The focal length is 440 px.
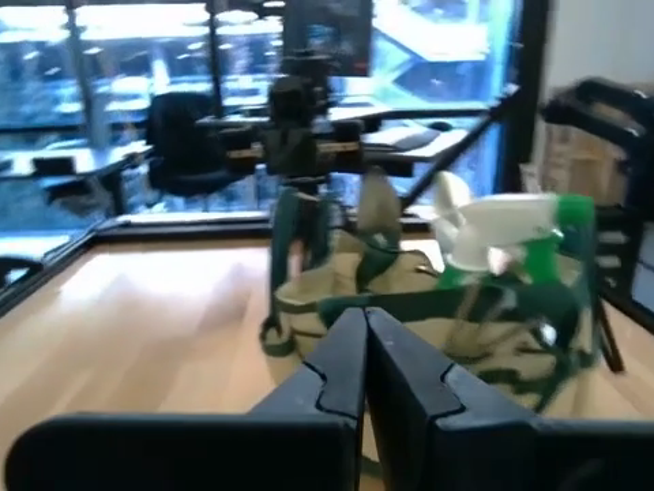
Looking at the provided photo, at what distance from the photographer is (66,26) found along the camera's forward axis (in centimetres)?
308.3

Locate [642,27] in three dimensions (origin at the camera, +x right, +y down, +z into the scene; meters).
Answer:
(2.314, -1.596, 3.261)

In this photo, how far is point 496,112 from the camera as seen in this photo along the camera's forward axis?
0.728 m

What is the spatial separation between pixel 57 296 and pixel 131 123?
10.131 feet

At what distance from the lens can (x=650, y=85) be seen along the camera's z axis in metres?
3.400

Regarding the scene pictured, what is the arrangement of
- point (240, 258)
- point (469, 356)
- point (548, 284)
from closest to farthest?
point (548, 284), point (469, 356), point (240, 258)

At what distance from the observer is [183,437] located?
3.4cm

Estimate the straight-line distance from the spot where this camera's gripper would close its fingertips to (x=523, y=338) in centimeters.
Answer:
14.3

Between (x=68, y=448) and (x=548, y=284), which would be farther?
(x=548, y=284)

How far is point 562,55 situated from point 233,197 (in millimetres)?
2641

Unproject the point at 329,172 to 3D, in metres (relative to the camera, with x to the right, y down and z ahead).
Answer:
(0.002, -0.093, 0.565)

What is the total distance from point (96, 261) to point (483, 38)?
11.237ft

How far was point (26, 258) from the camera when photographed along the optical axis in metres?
0.612

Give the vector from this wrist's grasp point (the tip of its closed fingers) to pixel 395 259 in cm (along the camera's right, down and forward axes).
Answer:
(4.3, -0.9, 22.2)

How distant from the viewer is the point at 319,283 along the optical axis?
280 mm

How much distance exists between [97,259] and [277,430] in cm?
75.7

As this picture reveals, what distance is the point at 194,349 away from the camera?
452 mm

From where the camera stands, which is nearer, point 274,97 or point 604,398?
point 604,398

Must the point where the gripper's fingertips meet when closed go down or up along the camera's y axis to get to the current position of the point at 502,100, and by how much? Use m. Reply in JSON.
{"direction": "up", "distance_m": 0.257}

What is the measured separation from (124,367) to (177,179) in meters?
2.780

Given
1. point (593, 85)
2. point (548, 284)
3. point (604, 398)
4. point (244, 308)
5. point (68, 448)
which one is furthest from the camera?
point (593, 85)

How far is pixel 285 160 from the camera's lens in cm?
52.8

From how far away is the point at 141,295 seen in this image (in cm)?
57.5

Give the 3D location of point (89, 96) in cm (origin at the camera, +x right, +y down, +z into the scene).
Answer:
(-176.7, -110.7, 323.5)

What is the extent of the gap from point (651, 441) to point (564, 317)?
19.1 centimetres

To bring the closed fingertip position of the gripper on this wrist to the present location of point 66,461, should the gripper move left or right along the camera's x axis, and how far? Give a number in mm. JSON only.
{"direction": "left", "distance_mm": 30}

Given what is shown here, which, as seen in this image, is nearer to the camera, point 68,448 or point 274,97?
point 68,448
